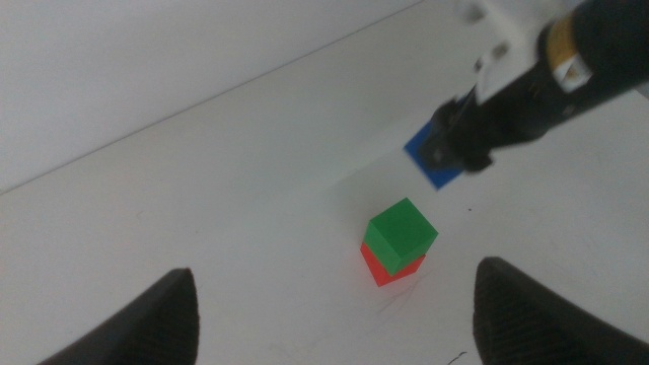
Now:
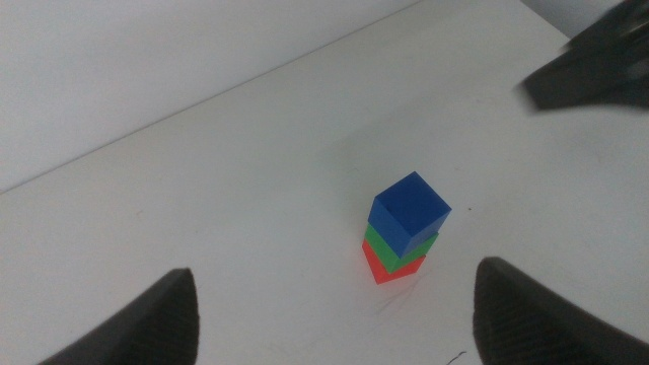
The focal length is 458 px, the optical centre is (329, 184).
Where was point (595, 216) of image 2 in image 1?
[595, 216]
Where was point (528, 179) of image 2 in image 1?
[528, 180]
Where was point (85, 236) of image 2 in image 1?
[86, 237]
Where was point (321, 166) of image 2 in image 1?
[322, 167]
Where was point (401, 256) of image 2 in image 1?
[401, 256]
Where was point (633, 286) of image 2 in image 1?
[632, 286]
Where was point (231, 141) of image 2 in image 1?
[232, 142]
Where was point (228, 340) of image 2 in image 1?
[229, 340]
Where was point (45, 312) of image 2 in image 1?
[45, 313]
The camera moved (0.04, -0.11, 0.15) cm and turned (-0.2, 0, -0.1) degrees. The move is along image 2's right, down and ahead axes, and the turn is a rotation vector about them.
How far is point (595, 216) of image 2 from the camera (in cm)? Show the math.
Same point in image 1: (595, 216)
Lens distortion: small
Without the rotation = (595, 216) rotated by (0.2, 0, 0.1) degrees = (595, 215)
Disparity in y = 215 - 216 = -1 px, too small to triangulate
Depth by eye: about 58.2 cm
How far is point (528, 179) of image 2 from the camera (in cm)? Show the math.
Same point in image 1: (528, 180)
Lens distortion: small
Without the rotation = (528, 180) rotated by (0.2, 0, 0.1) degrees = (528, 179)
Disparity in x = 528 - 528 = 0 px, too small to triangulate
Depth by eye: about 61.3 cm
